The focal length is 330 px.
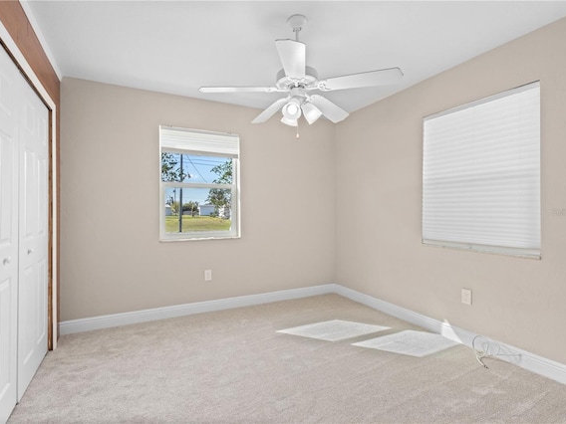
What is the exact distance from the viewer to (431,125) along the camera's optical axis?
3.25 m

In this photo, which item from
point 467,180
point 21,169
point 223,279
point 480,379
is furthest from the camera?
point 223,279

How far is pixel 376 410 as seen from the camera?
1958 millimetres

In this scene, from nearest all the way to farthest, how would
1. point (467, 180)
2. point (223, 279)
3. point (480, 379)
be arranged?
point (480, 379) < point (467, 180) < point (223, 279)

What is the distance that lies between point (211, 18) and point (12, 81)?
1.26 m

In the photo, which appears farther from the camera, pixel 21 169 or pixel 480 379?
pixel 480 379

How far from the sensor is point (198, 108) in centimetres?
368

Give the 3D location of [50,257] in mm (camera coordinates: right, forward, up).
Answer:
(-1887, 2606, -368)

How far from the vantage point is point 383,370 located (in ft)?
7.95

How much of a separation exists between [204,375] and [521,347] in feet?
7.68

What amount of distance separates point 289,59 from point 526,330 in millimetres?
2557

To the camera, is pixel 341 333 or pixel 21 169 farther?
pixel 341 333

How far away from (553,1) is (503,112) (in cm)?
76

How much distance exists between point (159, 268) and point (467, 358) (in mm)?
2924

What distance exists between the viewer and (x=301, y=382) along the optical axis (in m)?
2.24

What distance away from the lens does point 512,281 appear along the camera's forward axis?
2.61 meters

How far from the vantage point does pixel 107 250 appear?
3218 millimetres

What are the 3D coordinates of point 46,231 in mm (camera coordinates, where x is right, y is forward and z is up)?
(-1864, 2529, -153)

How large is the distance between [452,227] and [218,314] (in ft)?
8.27

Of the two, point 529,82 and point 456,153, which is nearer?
point 529,82

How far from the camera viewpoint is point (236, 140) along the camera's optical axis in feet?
12.9

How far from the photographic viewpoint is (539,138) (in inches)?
96.6

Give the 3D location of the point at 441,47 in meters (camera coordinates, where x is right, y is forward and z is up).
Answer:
(1.25, 2.67, 1.30)
